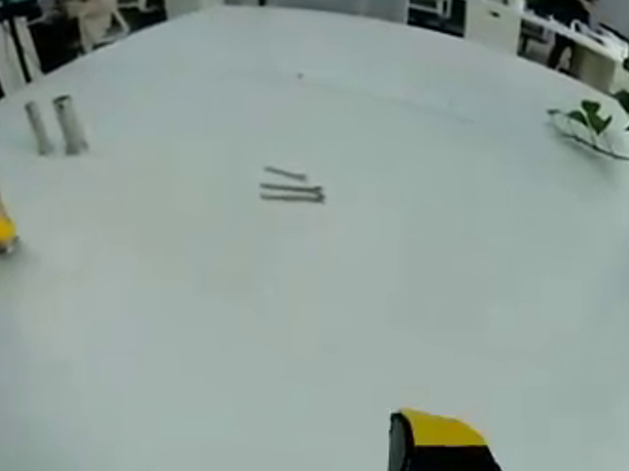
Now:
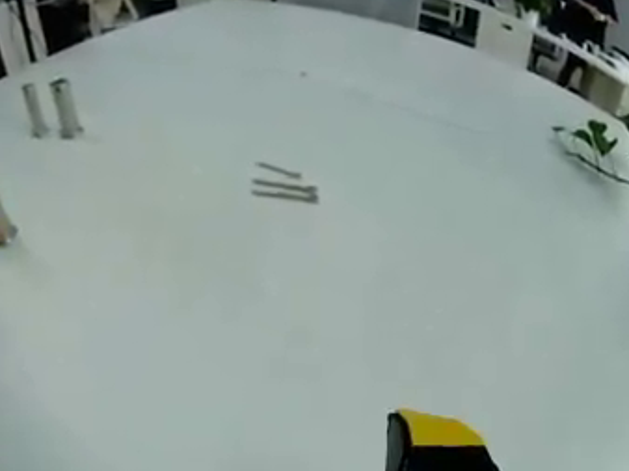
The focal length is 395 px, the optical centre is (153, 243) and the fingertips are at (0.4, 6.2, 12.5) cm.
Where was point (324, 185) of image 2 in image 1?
[328, 184]
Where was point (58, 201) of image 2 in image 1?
[68, 215]
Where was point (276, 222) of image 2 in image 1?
[282, 223]
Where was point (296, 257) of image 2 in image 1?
[306, 256]
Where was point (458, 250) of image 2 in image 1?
[462, 238]
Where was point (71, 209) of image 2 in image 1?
[82, 222]
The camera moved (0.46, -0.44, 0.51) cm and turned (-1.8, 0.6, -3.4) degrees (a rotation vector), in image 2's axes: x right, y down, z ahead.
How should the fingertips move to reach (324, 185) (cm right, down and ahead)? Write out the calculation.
Match in image 1: (328, 184)
Lens distortion: too large to triangulate
Estimated depth ≈ 30.3 cm
Right of the camera ≈ 14.2 cm
Down from the camera ≈ -4.8 cm
From the fingertips = (right, down, depth) - fingertips = (14.2, -4.8, 30.3) - (0.4, 6.2, 12.5) = (13.8, -11.0, 17.8) cm
Between the fingers? no
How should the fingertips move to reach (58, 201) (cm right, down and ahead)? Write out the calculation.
Match in image 1: (68, 215)
Lens distortion: small
Corrected for the turn = (68, 215) rotated by (1.8, -0.6, 3.4) degrees = (66, 197)
Parallax in x = 66 - 58 = 8 px, too small to triangulate
Estimated depth ≈ 32.9 cm
Right of the camera ≈ -8.1 cm
Down from the camera ≈ -3.5 cm
From the fingertips = (right, down, depth) - fingertips = (-8.1, -3.5, 32.9) - (0.4, 6.2, 12.5) = (-8.5, -9.7, 20.4) cm
Between the fingers? no
